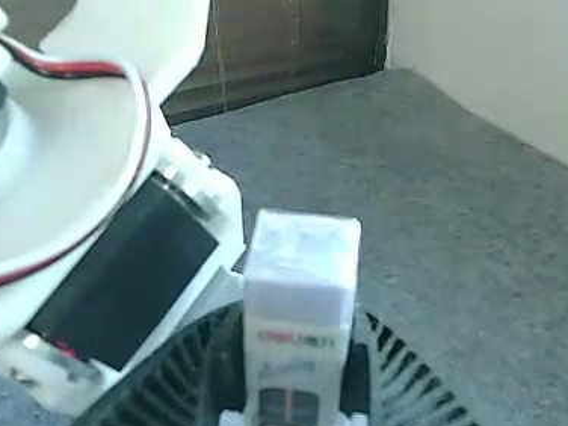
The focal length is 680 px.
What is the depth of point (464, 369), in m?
0.407
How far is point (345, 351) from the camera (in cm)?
11.3
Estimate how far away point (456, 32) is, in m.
0.684
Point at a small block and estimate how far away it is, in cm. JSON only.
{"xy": [298, 283], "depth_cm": 10.5}
